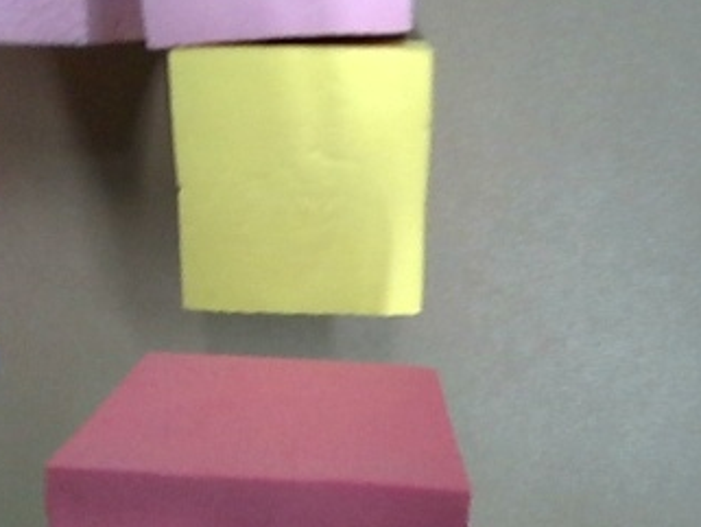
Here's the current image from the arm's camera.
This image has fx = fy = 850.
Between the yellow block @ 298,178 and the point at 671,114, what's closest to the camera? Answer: The yellow block @ 298,178
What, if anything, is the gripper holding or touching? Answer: Cannot be determined; no gripper is visible
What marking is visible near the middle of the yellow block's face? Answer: Faint creases or dents
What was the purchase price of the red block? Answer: The price of the red block cannot be determined from the photograph.
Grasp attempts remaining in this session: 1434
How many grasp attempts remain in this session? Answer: There are 1434 grasp attempts remaining in this session.
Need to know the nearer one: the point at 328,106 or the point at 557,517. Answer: The point at 328,106
